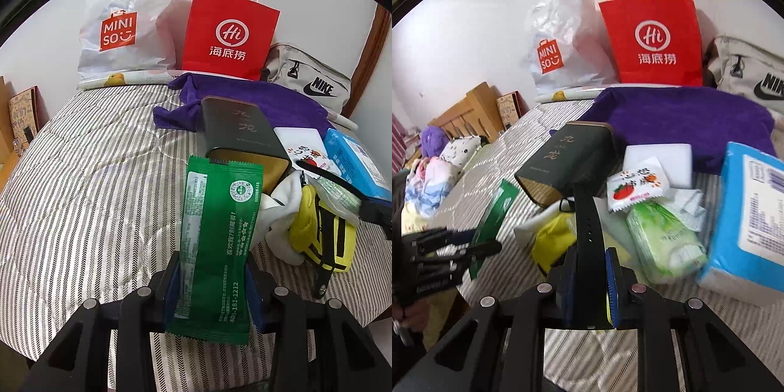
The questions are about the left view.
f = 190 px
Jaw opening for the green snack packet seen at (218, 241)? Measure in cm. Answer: 4.0 cm
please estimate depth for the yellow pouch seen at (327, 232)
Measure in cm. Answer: 16.2 cm
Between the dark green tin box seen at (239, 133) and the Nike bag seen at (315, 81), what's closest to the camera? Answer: the dark green tin box
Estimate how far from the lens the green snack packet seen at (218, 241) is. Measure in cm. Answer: 10.8 cm
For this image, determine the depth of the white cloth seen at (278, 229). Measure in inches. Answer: 5.5 in
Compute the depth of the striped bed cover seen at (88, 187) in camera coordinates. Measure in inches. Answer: 6.6 in
